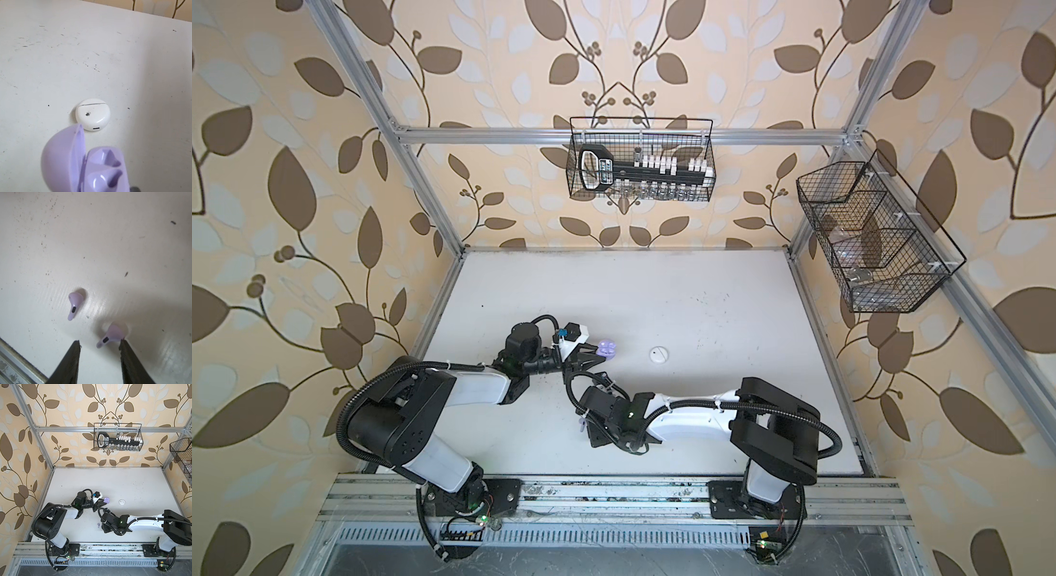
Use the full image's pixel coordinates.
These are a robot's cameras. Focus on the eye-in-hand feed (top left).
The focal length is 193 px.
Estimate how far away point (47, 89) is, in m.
0.32
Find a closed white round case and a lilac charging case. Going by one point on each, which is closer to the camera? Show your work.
Closed white round case: at (92, 114), depth ≈ 26.0 cm
Lilac charging case: at (104, 185), depth ≈ 8.0 cm
Comparison: 8.0 < 26.0
Answer: lilac charging case
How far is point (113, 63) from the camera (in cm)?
39.4
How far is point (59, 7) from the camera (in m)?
0.59
